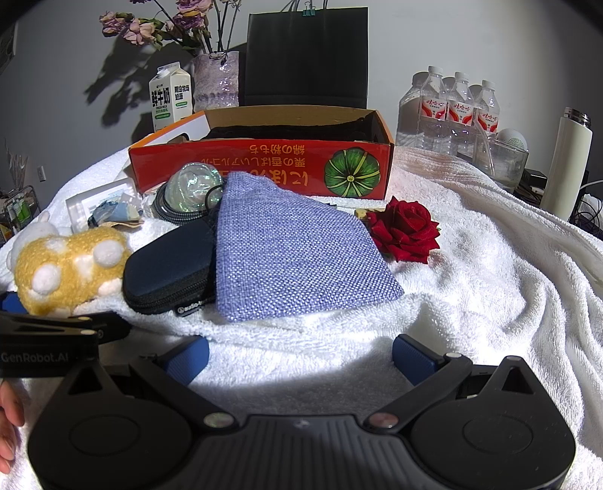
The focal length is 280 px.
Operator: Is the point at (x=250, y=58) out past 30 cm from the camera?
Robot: Yes.
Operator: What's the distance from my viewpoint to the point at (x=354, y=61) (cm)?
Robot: 40.8 cm.
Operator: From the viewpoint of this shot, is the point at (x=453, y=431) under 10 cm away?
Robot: Yes.
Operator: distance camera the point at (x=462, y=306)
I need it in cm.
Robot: 15.1 cm, roughly.
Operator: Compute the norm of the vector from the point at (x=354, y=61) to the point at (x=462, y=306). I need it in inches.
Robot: Estimated: 19.1 in.
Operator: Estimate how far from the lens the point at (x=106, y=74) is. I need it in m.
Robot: Approximately 0.604 m.
